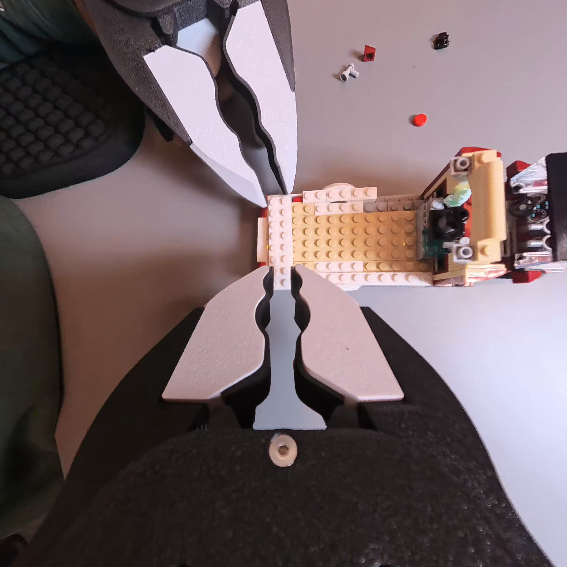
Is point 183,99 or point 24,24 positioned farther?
point 24,24

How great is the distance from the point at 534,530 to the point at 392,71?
0.320 meters

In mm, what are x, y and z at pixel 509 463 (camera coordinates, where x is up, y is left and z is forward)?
(-113, -142, 149)

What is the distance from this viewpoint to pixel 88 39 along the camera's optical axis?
0.206 m

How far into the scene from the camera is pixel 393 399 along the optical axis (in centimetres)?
6.3

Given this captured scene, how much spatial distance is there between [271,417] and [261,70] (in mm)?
223

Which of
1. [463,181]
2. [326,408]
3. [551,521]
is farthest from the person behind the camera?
[551,521]

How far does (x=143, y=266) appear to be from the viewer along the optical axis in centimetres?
20.9

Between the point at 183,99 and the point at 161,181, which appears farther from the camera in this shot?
the point at 161,181

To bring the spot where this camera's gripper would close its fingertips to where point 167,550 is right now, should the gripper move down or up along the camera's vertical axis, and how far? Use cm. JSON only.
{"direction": "down", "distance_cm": 5.1}

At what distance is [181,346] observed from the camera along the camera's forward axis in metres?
0.078

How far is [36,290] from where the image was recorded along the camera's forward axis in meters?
0.212

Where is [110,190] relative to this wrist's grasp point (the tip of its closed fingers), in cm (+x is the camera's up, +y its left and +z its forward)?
(7.8, 16.0, 7.6)

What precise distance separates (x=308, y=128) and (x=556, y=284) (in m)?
0.201

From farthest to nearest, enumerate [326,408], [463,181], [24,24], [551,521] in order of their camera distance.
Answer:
[24,24] → [551,521] → [463,181] → [326,408]

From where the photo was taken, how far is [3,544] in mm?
287

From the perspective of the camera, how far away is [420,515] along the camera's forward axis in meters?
0.041

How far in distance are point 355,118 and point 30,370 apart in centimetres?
32.1

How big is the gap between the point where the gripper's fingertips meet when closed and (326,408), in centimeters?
8.7

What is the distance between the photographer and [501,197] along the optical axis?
96mm

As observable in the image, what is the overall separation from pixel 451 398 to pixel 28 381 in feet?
0.909

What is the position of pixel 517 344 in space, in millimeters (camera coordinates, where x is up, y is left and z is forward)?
(-39, -150, 153)

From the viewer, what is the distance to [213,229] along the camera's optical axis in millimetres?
199

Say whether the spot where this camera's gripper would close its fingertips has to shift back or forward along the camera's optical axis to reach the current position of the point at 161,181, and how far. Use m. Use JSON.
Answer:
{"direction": "forward", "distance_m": 0.067}

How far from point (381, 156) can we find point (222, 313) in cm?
16.7

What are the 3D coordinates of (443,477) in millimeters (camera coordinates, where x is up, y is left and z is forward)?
(-37, -31, 46)
